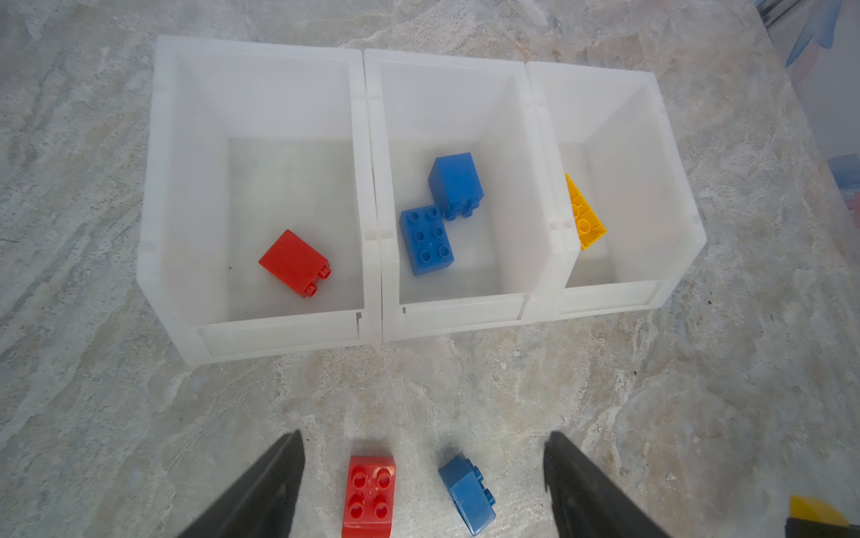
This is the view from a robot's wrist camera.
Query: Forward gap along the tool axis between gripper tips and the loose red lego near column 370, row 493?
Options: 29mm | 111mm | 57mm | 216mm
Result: 57mm
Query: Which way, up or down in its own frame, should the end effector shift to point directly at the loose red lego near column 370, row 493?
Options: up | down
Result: down
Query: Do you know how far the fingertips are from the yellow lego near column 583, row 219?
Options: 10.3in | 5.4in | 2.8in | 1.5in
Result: 10.3in
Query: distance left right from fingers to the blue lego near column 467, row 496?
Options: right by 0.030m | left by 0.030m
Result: right by 0.030m
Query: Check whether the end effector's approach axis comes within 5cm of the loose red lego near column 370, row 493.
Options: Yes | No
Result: No
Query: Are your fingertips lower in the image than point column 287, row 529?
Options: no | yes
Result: no
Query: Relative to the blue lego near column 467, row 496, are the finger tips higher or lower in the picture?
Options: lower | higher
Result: higher
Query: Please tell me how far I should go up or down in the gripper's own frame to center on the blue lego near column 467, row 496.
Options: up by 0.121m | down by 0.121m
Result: down by 0.121m
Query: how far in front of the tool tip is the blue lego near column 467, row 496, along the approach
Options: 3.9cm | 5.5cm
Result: 5.5cm
